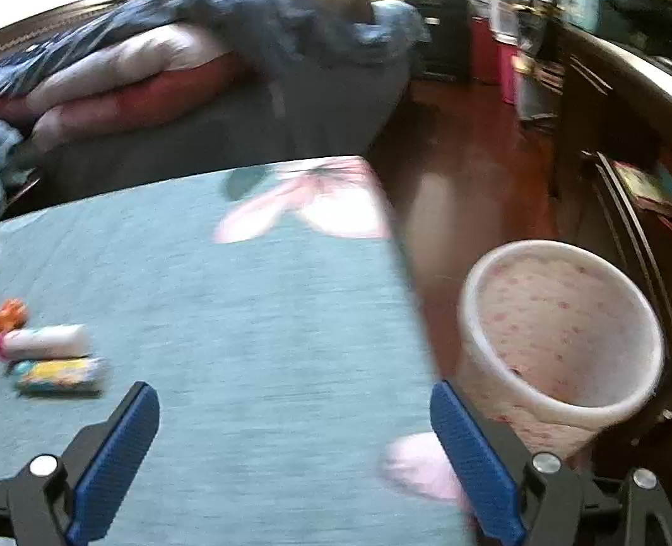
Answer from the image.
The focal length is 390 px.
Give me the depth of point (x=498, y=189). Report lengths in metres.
1.330 m
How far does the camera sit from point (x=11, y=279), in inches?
11.4 in
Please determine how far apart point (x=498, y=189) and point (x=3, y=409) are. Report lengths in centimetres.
147.5 cm
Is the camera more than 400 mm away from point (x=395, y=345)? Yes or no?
no
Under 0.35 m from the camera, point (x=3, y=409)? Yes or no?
yes
